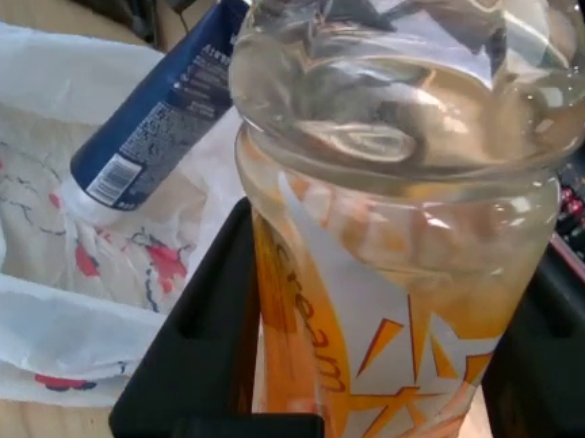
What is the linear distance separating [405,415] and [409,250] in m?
0.038

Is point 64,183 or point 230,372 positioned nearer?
point 230,372

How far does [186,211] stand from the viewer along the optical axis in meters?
0.423

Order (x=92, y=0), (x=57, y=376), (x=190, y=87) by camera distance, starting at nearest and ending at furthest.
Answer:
(x=57, y=376)
(x=190, y=87)
(x=92, y=0)

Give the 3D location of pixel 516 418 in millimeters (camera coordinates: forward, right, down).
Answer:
(75, 39, 35)

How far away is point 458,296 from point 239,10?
25.2 centimetres

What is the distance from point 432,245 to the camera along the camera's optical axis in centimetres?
7.0

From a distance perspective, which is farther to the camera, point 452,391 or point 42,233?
point 42,233

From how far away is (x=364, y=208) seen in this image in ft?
0.230

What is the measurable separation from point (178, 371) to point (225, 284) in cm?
2.3

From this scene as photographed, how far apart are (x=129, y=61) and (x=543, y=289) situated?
34.9cm

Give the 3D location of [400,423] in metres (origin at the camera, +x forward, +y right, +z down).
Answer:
(0.088, 0.022, 0.041)

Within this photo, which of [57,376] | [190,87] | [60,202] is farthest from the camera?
[60,202]

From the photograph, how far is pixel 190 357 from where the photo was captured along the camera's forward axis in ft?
0.246

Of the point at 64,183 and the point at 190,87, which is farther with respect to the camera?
the point at 64,183

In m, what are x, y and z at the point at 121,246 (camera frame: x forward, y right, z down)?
(0.359, -0.133, 0.022)

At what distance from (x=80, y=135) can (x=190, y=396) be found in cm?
37.5

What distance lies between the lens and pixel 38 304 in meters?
0.230

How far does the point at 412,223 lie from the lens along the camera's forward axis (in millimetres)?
70

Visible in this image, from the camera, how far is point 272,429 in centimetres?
6.0

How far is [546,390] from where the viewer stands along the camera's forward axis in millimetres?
67

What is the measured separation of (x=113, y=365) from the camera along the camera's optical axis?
0.819 feet

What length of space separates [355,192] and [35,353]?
0.706ft
